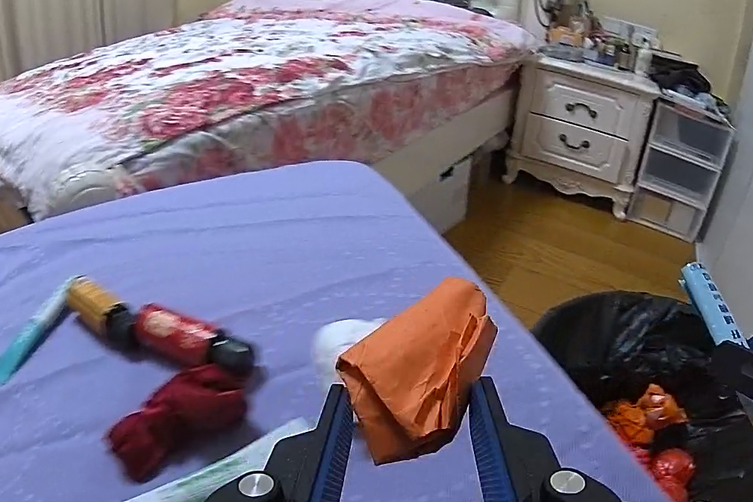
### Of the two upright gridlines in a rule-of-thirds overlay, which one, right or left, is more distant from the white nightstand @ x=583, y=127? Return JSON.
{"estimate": "left"}

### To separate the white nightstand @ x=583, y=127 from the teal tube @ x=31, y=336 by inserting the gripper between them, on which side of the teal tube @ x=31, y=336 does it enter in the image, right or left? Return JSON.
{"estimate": "right"}

